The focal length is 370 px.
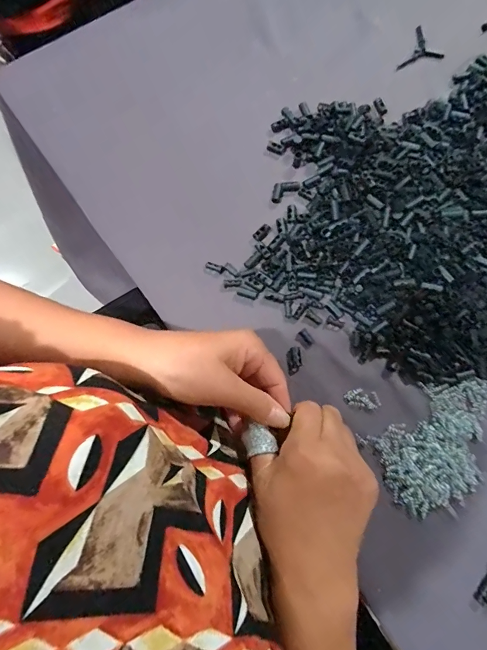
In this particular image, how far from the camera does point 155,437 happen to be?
0.227 m

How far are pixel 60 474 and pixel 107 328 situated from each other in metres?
0.125

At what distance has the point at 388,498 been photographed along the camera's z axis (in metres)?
0.328

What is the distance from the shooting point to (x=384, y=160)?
37.6cm

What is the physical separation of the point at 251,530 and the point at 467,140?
441 mm

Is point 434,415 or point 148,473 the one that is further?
point 434,415

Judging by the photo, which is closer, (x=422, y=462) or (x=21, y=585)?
(x=21, y=585)

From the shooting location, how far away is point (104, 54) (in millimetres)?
451

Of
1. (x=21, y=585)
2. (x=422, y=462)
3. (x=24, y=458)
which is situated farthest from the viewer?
(x=422, y=462)

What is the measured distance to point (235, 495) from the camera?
10.68 inches

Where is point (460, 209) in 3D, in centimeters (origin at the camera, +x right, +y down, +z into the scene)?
(21.5, -11.4, 37.1)

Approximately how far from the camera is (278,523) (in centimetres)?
25.4

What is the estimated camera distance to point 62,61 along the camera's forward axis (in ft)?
1.440

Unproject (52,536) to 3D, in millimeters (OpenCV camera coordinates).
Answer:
(-87, 96, 171)

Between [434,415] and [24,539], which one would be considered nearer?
[24,539]

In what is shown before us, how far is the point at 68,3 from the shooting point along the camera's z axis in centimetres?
58.1

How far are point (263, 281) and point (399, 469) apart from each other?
20.9 cm

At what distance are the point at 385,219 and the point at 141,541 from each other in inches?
13.04

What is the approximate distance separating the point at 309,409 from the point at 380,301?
0.430 feet

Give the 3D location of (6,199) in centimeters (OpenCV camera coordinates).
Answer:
(-74.4, -39.2, 117.0)

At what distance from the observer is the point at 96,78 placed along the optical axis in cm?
46.5

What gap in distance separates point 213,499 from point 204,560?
4.5 centimetres

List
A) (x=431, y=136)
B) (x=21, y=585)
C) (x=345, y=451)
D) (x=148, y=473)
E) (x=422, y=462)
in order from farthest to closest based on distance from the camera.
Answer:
(x=431, y=136) → (x=422, y=462) → (x=345, y=451) → (x=148, y=473) → (x=21, y=585)
